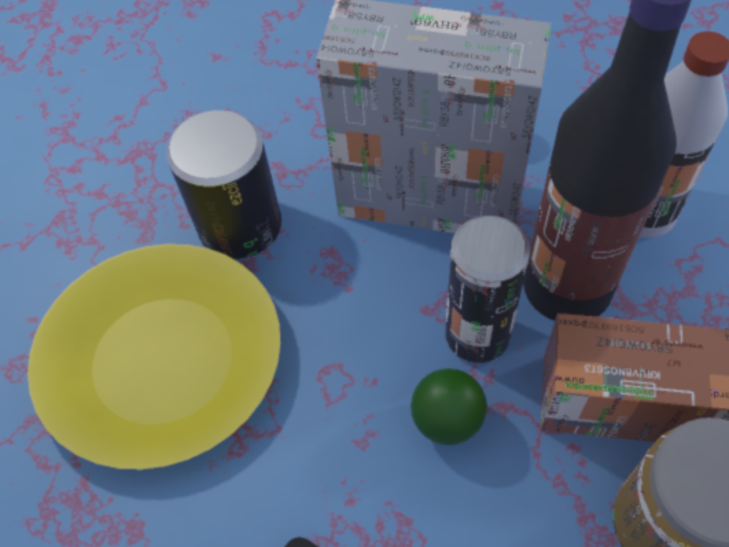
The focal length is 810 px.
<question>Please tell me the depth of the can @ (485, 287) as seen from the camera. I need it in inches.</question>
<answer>21.1 inches.</answer>
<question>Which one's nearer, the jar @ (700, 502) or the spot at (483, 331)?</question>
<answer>The jar @ (700, 502).</answer>
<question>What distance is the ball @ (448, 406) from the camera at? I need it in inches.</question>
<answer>22.2 inches.</answer>
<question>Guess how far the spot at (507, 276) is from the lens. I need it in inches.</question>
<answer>20.8 inches.</answer>
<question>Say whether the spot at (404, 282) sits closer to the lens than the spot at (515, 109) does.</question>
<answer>No.</answer>
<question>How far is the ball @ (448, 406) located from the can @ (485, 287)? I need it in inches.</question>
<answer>3.6 inches.</answer>
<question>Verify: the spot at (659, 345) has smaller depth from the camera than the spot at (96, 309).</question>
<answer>Yes.</answer>
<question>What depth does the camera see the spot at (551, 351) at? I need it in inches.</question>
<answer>23.3 inches.</answer>
